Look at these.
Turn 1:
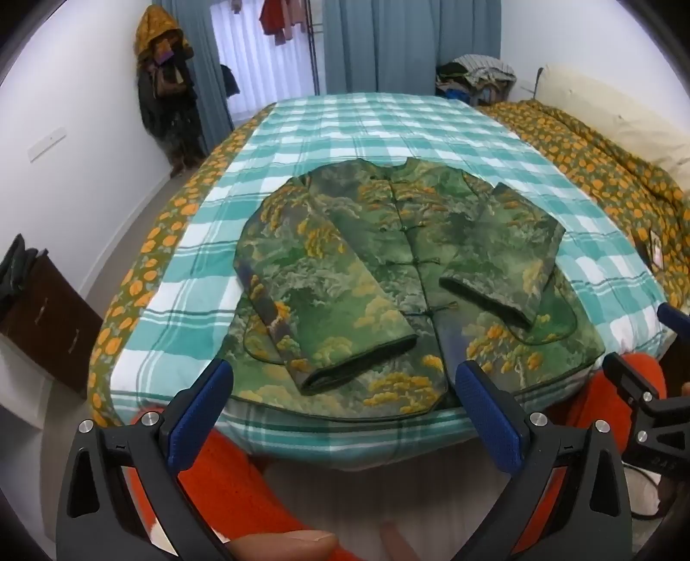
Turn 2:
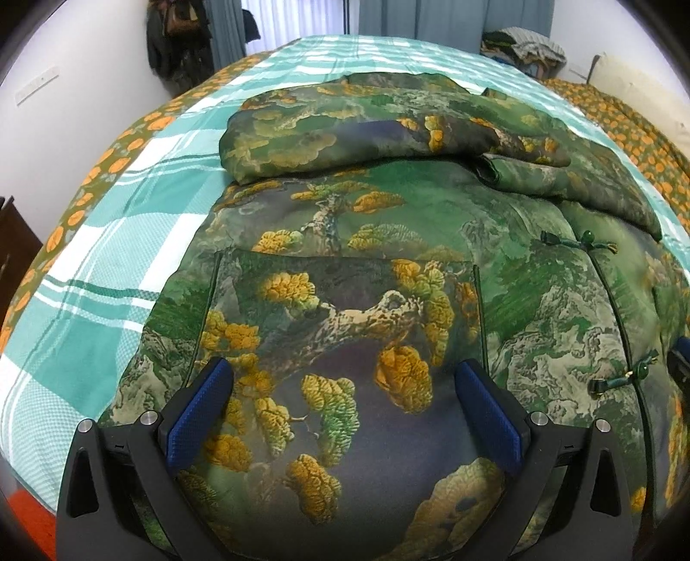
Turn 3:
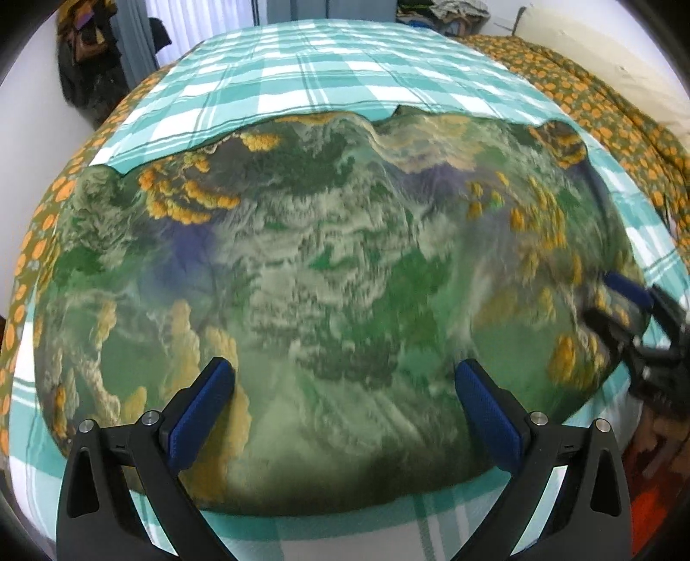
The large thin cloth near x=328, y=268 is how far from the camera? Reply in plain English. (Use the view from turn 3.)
The picture puts the large thin cloth near x=328, y=268 at a depth of 13 centimeters.
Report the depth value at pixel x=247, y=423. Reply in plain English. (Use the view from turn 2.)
The estimated depth of pixel x=247, y=423 from the camera is 9 centimeters.
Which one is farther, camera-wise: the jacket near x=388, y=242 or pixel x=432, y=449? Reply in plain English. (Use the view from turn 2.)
Of the pair the jacket near x=388, y=242 and pixel x=432, y=449, the one farther out is the jacket near x=388, y=242.
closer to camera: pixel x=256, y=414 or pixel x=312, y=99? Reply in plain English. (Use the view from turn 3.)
In the comparison between pixel x=256, y=414 and pixel x=312, y=99, the closer to the camera is pixel x=256, y=414.
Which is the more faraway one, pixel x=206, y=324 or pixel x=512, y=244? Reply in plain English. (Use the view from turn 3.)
Between pixel x=206, y=324 and pixel x=512, y=244, the one lying at greater depth is pixel x=512, y=244.
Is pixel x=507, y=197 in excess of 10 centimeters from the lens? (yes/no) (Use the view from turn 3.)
Yes.
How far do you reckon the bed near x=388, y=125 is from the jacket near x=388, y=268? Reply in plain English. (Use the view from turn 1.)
Measured point to point, the bed near x=388, y=125 and the jacket near x=388, y=268 are 85 centimeters apart.
